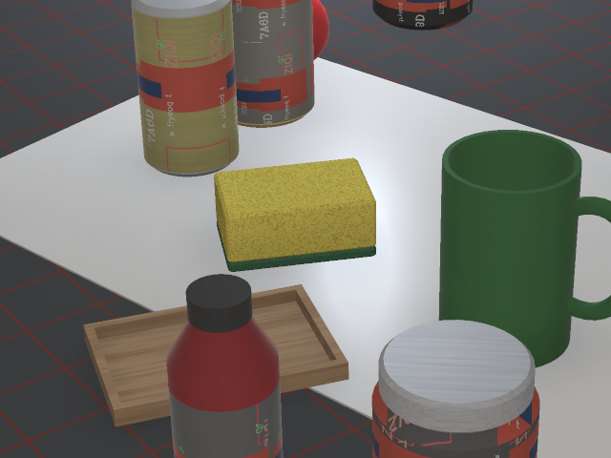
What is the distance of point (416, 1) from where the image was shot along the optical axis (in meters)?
1.281

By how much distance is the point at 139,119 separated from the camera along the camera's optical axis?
1163mm

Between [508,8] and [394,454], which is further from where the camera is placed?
[508,8]

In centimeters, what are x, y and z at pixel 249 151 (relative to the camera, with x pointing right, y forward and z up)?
(-3.9, 111.4, 5.4)

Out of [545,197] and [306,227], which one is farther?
[306,227]

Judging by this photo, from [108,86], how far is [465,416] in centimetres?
65.2

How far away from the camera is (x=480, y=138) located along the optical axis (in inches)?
34.65

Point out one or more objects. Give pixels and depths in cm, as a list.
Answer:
- sponge (295, 215): 96.0 cm
- can (186, 84): 104.5 cm

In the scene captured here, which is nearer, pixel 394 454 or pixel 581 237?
pixel 394 454

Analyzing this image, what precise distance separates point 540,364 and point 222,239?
22.2cm

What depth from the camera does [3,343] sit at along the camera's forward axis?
2.996 feet

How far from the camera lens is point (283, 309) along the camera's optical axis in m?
0.929

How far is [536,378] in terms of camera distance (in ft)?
2.848

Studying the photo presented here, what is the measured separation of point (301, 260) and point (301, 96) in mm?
202

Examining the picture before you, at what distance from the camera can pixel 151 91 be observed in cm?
105.6

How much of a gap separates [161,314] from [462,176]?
0.189 metres

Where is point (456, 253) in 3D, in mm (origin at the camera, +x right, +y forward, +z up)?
(81, 855, -13)

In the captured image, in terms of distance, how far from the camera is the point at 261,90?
3.697 ft
